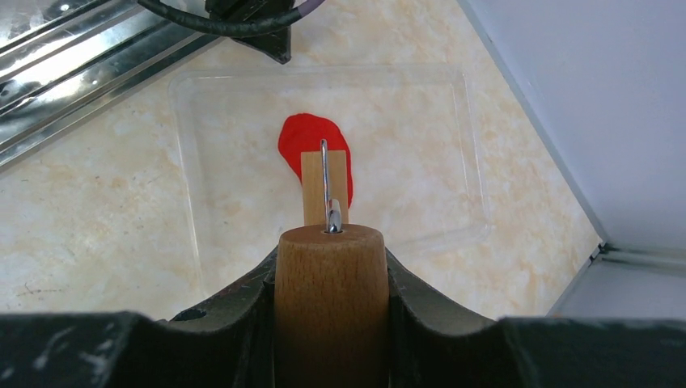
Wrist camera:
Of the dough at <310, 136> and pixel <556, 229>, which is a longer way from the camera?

pixel <556, 229>

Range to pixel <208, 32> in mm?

approx. 293mm

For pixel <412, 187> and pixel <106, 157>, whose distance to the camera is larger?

pixel <412, 187>

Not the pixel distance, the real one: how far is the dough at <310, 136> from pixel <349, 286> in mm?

approx. 340mm

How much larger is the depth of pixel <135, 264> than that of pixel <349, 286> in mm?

approx. 258mm

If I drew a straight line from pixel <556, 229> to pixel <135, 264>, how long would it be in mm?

approx. 587mm

